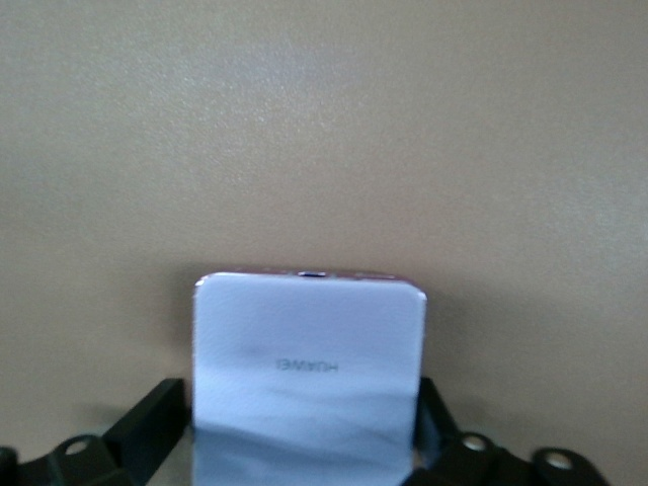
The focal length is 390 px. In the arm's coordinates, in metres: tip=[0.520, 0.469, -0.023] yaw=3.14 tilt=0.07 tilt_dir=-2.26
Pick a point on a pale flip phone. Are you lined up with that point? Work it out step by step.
Pale flip phone: pixel (309, 376)
Going straight down, the gripper lands at: (300, 387)
Gap right in the image: about 0.004 m
Gap up in the image: about 0.021 m
Image right, in the arm's axes = (cos(yaw), sin(yaw)) = (cos(3.14), sin(3.14)) = (-1.000, 0.002)
Image up, in the arm's axes = (-sin(yaw), cos(yaw)) = (-0.002, -1.000)
Move = gap right * image right + gap up * image up = 0.004 * (-1.000, 0.002) + 0.021 * (-0.002, -1.000) = (-0.004, -0.021) m
New position = tip + move = (0.520, 0.469) + (-0.004, -0.021) = (0.516, 0.448) m
Distance to move = sqrt((-0.004)^2 + (-0.021)^2) = 0.021 m
Lined up (within 0.02 m)? 0.021 >= 0.02, so no
